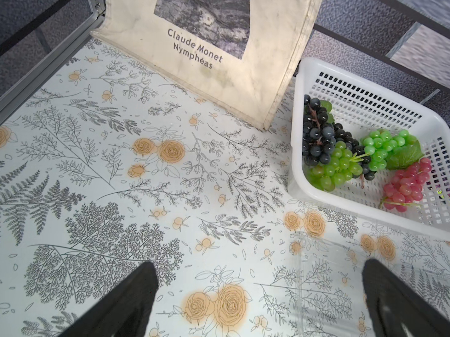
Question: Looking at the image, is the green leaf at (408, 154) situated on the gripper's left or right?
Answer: right

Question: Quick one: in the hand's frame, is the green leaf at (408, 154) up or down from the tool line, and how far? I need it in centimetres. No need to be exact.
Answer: 11 centimetres down

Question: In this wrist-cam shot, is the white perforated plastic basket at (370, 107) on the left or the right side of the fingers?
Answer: right

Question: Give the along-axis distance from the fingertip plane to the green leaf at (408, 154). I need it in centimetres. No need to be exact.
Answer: 31 centimetres

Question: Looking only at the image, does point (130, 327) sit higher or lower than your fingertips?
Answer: lower

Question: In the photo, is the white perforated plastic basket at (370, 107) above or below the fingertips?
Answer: above

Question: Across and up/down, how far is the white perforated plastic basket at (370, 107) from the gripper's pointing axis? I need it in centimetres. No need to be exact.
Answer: 24 centimetres right, 4 centimetres down

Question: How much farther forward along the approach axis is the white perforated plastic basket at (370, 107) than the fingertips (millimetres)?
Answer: 373 millimetres

